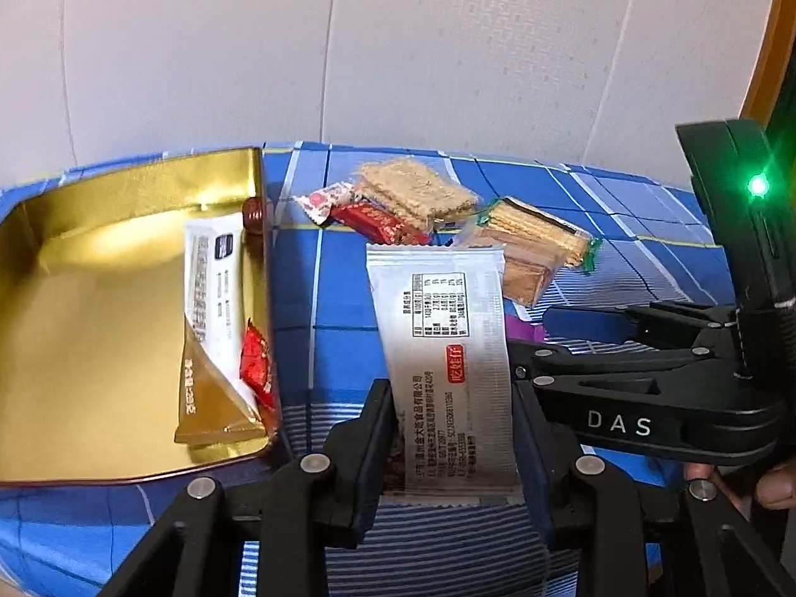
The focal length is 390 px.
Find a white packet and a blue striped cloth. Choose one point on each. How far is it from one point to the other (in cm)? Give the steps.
White packet: pixel (438, 298), depth ≈ 12.8 cm
Blue striped cloth: pixel (434, 574), depth ≈ 12.4 cm
Gap across the image ≈ 11.2 cm
Depth gap = 12.8 - 12.4 = 0.4 cm
Distance = sqrt(gap across the image^2 + depth gap^2) = sqrt(11.2^2 + 0.4^2) = 11.2 cm
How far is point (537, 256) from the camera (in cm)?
26.6
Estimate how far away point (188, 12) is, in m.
0.288
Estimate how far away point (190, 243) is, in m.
0.215
